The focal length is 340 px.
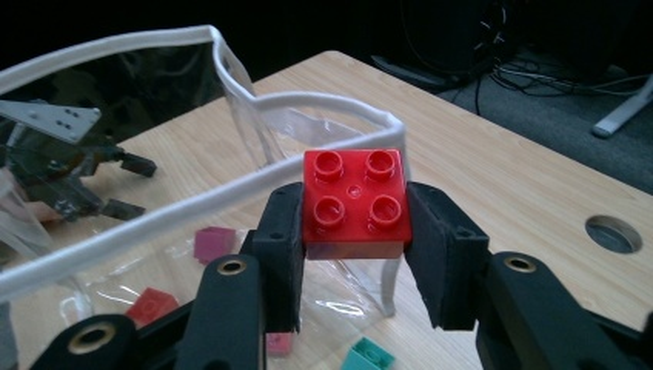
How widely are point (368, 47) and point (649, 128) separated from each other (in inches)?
49.16

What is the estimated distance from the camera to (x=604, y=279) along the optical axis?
0.31 meters

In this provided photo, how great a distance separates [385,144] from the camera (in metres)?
0.16

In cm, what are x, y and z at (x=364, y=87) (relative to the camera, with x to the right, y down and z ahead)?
(6.5, -16.8, 57.2)

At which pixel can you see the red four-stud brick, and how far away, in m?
(354, 202), 0.103 m

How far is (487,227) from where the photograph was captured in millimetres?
361

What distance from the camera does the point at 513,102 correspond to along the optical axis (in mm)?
1580

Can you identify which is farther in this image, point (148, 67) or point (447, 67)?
point (447, 67)

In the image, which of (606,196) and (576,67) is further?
(576,67)

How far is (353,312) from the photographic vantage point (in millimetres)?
308

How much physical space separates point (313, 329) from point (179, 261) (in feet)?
0.54

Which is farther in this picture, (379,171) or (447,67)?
(447,67)

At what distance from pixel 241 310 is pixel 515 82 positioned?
199.2 centimetres

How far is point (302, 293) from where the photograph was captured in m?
0.32

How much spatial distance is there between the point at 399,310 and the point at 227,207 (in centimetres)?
22.6

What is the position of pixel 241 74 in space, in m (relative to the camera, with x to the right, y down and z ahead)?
(-0.067, -0.087, 0.263)

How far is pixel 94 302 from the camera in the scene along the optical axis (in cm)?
32.8

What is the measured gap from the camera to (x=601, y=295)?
0.995ft
